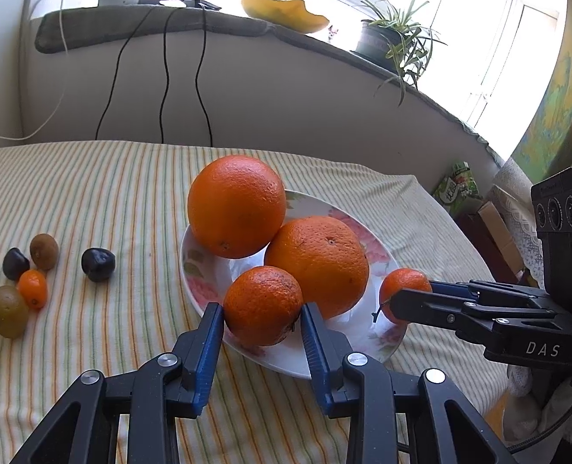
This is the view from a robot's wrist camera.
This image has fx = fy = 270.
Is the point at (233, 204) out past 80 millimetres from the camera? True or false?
True.
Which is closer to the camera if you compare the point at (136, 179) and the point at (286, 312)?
point at (286, 312)
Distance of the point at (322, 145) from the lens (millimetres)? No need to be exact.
571
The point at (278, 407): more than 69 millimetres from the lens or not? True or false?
True.
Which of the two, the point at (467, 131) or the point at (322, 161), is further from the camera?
point at (467, 131)
